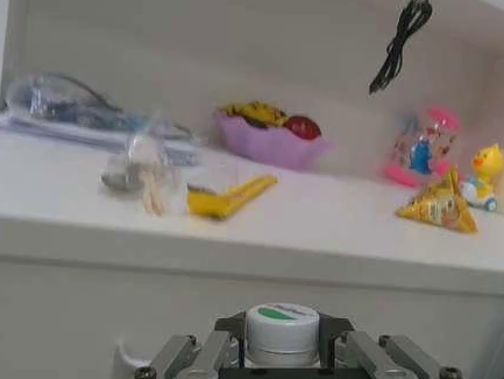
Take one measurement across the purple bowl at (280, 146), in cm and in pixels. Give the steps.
Real span ≈ 16.2 cm
Edges: (222, 132), (318, 156)
Span in pixels = √((318 - 222)² + (156 - 132)²) = 99 px
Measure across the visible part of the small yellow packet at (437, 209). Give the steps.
Real span ≈ 6.7 cm
Edges: (411, 219), (465, 199)
Span in pixels = √((465 - 411)² + (219 - 199)²) = 58 px
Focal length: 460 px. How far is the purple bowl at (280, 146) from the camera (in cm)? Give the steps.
Distance from the camera = focal length × real span / span in pixels = 460 × 16.2 / 99 = 75.3 cm
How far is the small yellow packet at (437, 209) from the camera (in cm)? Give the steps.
Distance from the camera = focal length × real span / span in pixels = 460 × 6.7 / 58 = 53.1 cm
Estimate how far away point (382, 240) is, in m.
0.412
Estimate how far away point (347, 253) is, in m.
0.339
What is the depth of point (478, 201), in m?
0.876
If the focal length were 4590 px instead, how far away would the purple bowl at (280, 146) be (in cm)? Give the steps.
Distance from the camera = focal length × real span / span in pixels = 4590 × 16.2 / 99 = 751.1 cm
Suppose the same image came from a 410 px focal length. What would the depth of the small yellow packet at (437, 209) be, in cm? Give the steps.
Distance from the camera = focal length × real span / span in pixels = 410 × 6.7 / 58 = 47.4 cm
